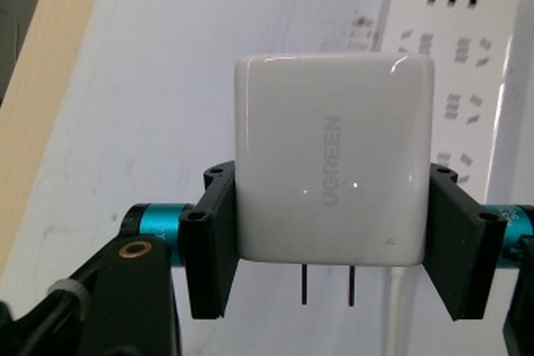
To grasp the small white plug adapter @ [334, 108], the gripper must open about 4.8 cm.
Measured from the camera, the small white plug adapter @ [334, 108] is 8.4 cm away.
